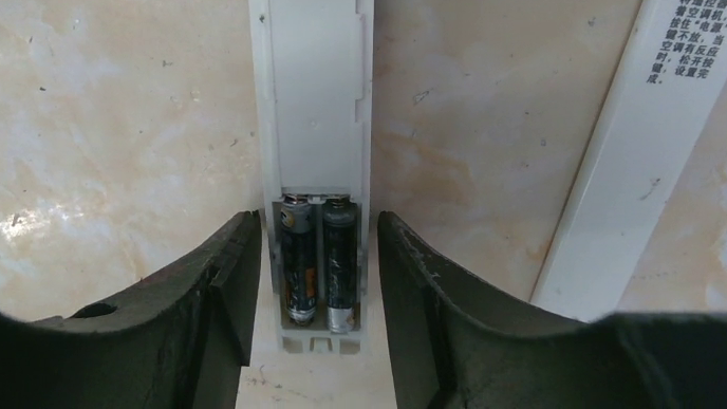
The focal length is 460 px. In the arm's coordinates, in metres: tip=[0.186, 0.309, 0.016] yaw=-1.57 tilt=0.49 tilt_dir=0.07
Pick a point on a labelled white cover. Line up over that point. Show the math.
Labelled white cover: at (663, 92)
Going straight down, the gripper lands at: (316, 221)
Offset right in the picture ≈ 0.098 m
Offset up in the picture ≈ 0.045 m
Picture right, in the arm's axes = (cos(yaw), sin(yaw)) = (cos(-1.57), sin(-1.57)) = (0.001, -1.000)
Picture up, in the arm's axes = (-sin(yaw), cos(yaw)) = (1.000, 0.001)
Move = offset right × picture right + offset up × picture up = 0.098 × (0.001, -1.000) + 0.045 × (1.000, 0.001) = (0.045, -0.098) m
New position = tip + move = (0.186, 0.309) + (0.045, -0.098) = (0.231, 0.211) m
Length of the move = √(0.045² + (-0.098)²) = 0.108 m
Already lined up (within 0.02 m)? 0.108 ≥ 0.02, so no
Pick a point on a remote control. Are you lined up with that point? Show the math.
Remote control: at (315, 60)
Going straight down, the gripper lands at: (316, 221)
Offset right in the picture ≈ 0.000 m
Offset up in the picture ≈ 0.055 m
Picture right, in the arm's axes = (cos(yaw), sin(yaw)) = (cos(-1.57), sin(-1.57)) = (0.001, -1.000)
Picture up, in the arm's axes = (-sin(yaw), cos(yaw)) = (1.000, 0.001)
Move = offset right × picture right + offset up × picture up = 0.000 × (0.001, -1.000) + 0.055 × (1.000, 0.001) = (0.055, 0.000) m
New position = tip + move = (0.186, 0.309) + (0.055, 0.000) = (0.241, 0.309) m
Length of the move = √(0.055² + 0.000²) = 0.055 m
Lined up (within 0.02 m)? 0.055 ≥ 0.02, so no
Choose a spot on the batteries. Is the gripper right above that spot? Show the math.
Batteries: at (299, 261)
Going straight down, the gripper lands at: (316, 221)
Offset right in the picture ≈ -0.004 m
Offset up in the picture ≈ -0.003 m
Picture right, in the arm's axes = (cos(yaw), sin(yaw)) = (cos(-1.57), sin(-1.57)) = (0.001, -1.000)
Picture up, in the arm's axes = (-sin(yaw), cos(yaw)) = (1.000, 0.001)
Move = offset right × picture right + offset up × picture up = -0.004 × (0.001, -1.000) + (-0.003) × (1.000, 0.001) = (-0.003, 0.004) m
New position = tip + move = (0.186, 0.309) + (-0.003, 0.004) = (0.183, 0.313) m
Length of the move = √((-0.003)² + 0.004²) = 0.005 m
Lined up (within 0.02 m)? 0.005 < 0.02, so yes
